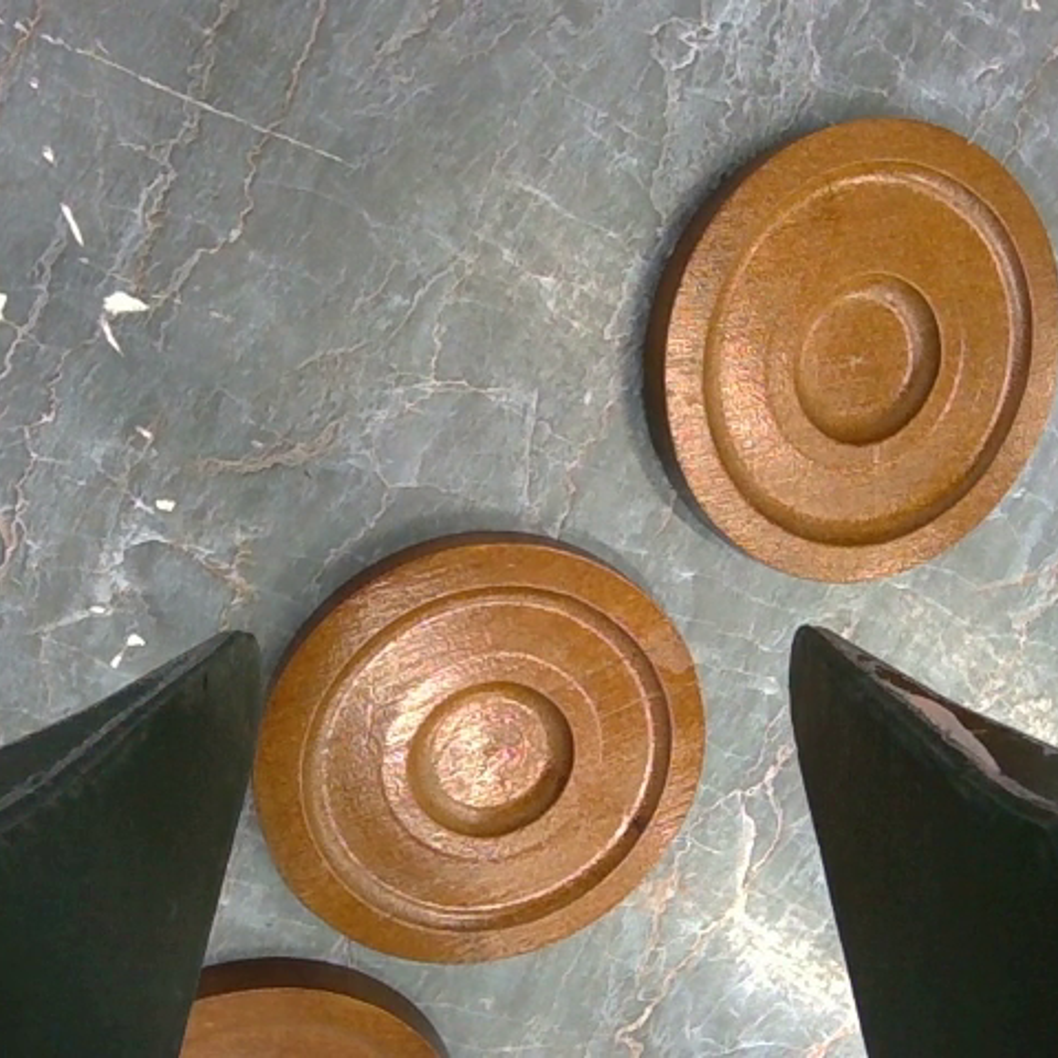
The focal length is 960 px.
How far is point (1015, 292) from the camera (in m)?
0.233
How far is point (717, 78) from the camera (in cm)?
21.3
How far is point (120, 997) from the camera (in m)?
0.098
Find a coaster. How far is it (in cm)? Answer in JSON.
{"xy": [474, 772], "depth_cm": 23.1}
